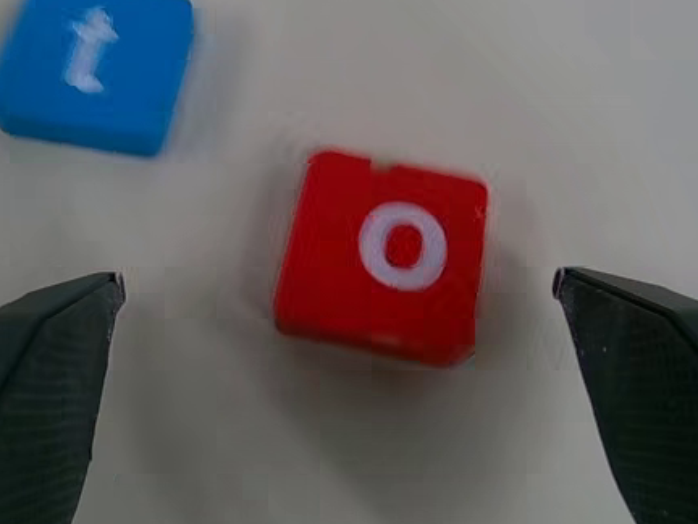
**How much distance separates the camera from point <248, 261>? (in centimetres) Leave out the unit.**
13.0

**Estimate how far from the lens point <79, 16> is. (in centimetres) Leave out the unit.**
13.1

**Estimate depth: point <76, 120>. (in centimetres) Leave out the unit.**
12.4

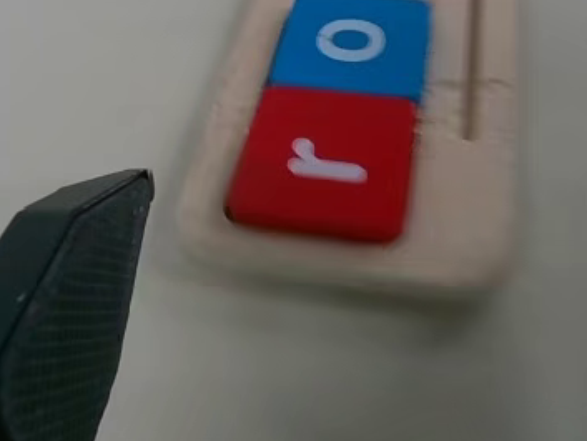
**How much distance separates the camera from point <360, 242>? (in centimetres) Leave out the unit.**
11.6

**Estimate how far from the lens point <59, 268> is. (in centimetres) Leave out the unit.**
7.0

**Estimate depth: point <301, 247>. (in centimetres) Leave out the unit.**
11.7

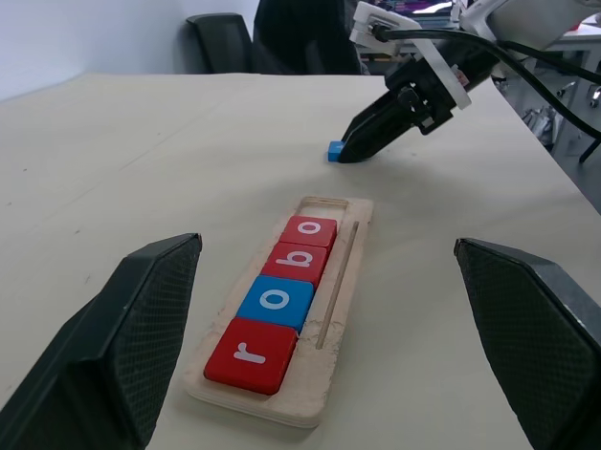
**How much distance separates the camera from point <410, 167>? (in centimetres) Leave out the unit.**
34.3

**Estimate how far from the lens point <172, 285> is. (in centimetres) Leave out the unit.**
8.1

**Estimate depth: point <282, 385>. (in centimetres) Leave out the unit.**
15.1

